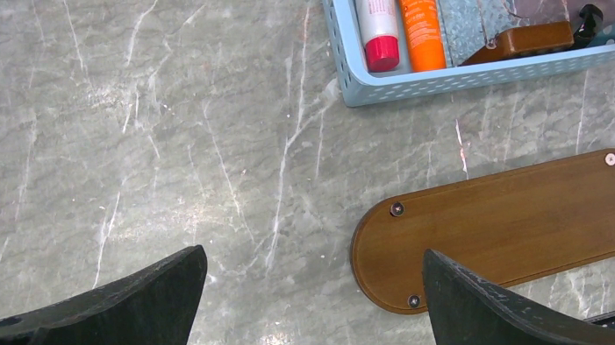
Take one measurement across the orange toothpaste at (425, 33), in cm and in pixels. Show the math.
Physical span ≈ 2.8 cm
Endpoints: (406, 37), (439, 31)
Span in pixels = sqrt((439 - 406)^2 + (37 - 31)^2) = 34 px
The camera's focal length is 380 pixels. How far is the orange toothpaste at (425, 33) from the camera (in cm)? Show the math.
Depth = focal length * physical span / span in pixels = 380 * 2.8 / 34 = 31.3 cm
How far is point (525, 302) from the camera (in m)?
0.093
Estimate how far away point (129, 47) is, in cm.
30.8
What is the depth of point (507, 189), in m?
0.335
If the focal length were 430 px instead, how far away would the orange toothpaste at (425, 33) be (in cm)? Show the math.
Depth = focal length * physical span / span in pixels = 430 * 2.8 / 34 = 35.4 cm
